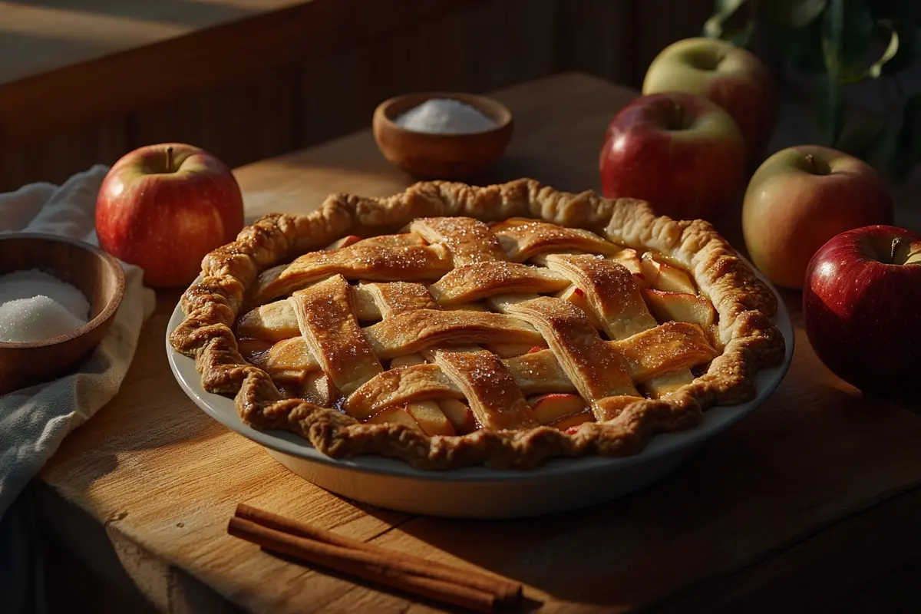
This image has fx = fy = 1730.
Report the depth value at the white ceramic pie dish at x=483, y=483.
27.3 inches.
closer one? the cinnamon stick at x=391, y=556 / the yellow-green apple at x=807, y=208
The cinnamon stick.
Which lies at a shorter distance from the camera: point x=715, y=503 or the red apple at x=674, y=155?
Point x=715, y=503.
